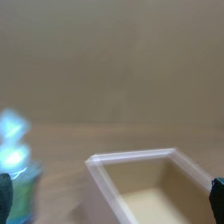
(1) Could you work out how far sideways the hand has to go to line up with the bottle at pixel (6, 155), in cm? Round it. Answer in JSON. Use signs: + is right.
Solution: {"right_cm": -13}
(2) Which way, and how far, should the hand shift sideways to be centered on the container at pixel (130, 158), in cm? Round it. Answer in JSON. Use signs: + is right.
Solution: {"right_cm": 3}
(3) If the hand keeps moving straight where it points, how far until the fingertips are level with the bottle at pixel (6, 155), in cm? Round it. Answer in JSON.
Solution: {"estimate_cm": 12}
